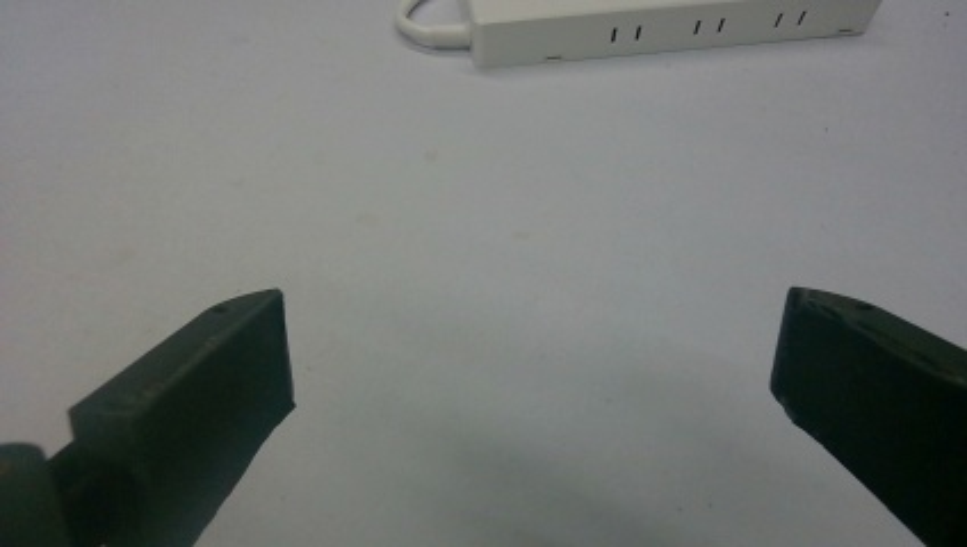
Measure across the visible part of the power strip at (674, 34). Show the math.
Real size ≈ 25.0 cm
Edge pixels: (400, 34), (863, 34)
Apparent size = 863 − 400 = 463 px
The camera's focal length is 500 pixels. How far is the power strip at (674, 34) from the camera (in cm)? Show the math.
Depth = focal length × real size / apparent size = 500 × 25.0 / 463 = 27.0 cm
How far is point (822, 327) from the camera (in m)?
0.079
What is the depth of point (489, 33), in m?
0.240
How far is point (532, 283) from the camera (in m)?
0.169
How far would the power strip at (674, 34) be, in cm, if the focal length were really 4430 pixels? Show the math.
Depth = focal length × real size / apparent size = 4430 × 25.0 / 463 = 239.2 cm
